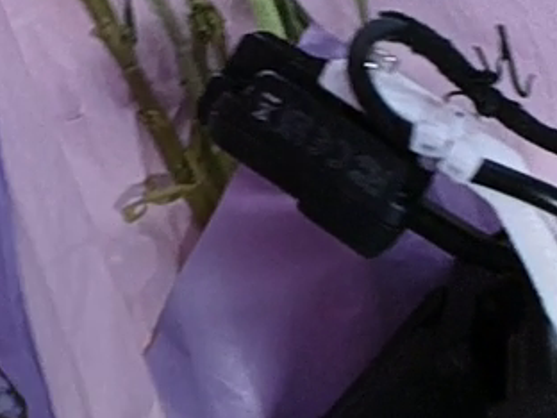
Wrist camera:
3D dist point x=502, y=24 to point x=102, y=100 = 18.3 cm
3D distance between point x=304, y=254 and point x=50, y=24 = 11.2 cm
distance from camera to point x=102, y=100 = 18.9 cm
depth order point x=502, y=154 vs point x=293, y=329 - farther = Point x=293, y=329
point x=304, y=254 depth from viewpoint = 18.4 cm
